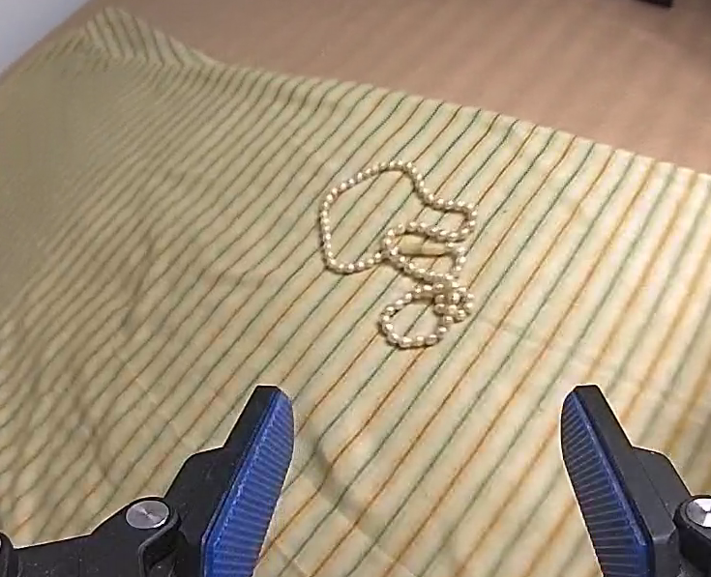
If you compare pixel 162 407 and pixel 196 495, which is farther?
pixel 162 407

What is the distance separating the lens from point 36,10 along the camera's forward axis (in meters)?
0.429

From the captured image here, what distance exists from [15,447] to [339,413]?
6.11 inches

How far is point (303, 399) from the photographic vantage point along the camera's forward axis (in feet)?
0.701

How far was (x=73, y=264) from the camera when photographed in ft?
0.918

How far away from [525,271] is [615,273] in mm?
35

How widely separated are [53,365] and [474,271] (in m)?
0.193

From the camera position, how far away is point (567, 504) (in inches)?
6.76

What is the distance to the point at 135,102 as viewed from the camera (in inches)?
13.32

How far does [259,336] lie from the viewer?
23.3cm

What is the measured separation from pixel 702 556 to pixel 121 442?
213 millimetres

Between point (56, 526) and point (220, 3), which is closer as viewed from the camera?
point (56, 526)

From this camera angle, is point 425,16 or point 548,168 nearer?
point 548,168

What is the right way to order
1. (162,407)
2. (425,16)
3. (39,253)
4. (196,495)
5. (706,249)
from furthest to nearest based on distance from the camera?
(425,16)
(39,253)
(162,407)
(706,249)
(196,495)

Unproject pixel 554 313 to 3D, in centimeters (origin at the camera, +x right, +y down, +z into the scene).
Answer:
(7.2, 1.0, 20.8)

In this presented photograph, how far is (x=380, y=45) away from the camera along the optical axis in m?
0.317

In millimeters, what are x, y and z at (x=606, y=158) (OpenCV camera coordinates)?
(107, -56, 236)

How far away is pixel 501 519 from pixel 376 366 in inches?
2.79

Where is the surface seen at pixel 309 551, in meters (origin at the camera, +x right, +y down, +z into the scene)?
(-0.017, 0.087, 0.184)

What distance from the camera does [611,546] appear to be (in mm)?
79

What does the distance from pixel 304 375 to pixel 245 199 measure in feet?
0.321

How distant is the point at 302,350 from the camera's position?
8.86 inches

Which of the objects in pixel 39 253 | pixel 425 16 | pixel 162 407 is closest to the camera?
pixel 162 407
